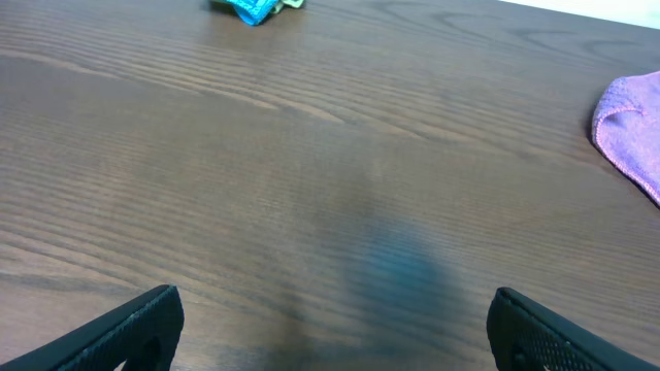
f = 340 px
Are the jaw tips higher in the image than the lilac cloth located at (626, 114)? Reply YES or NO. NO.
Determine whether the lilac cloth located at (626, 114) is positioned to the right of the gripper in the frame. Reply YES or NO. YES
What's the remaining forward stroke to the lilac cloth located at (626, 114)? 28.5 centimetres or so.
